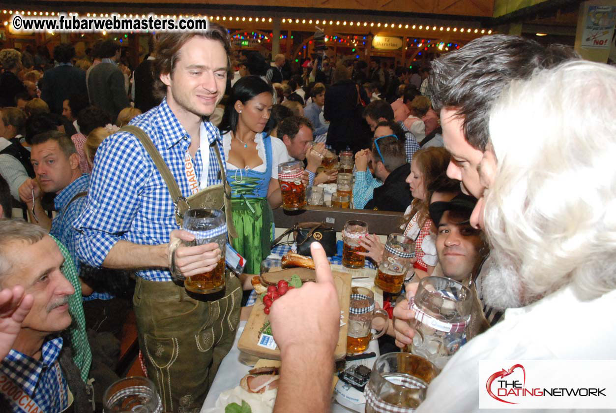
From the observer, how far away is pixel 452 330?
1.16 m

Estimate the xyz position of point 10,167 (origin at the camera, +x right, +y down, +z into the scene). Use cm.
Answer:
(-241, -32, 338)

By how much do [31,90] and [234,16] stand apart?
256 inches

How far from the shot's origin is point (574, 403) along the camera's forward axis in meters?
0.67

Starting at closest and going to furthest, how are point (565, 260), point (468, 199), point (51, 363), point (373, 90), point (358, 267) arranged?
point (565, 260) → point (51, 363) → point (468, 199) → point (358, 267) → point (373, 90)

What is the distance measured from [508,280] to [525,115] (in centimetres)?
41

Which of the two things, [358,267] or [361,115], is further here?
[361,115]

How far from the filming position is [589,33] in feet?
24.6

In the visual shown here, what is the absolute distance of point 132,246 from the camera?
1469 mm

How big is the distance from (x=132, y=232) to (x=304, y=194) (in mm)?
1206

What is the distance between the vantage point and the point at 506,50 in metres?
1.06

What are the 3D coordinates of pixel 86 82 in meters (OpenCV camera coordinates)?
(-2.93, -1.63, 5.52)

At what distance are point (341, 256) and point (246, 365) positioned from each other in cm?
113

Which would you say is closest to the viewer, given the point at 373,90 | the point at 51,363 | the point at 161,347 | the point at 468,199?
the point at 51,363

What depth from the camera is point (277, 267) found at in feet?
6.31

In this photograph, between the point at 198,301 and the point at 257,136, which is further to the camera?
the point at 257,136

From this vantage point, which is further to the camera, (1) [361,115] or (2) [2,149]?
(1) [361,115]

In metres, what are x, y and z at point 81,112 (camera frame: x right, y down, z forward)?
(-2.19, -0.90, 4.04)

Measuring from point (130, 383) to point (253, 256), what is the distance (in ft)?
4.37

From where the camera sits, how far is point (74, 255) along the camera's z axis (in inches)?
87.0

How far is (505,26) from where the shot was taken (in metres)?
11.3

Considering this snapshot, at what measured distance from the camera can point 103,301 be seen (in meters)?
2.39

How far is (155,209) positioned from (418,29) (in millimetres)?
13620
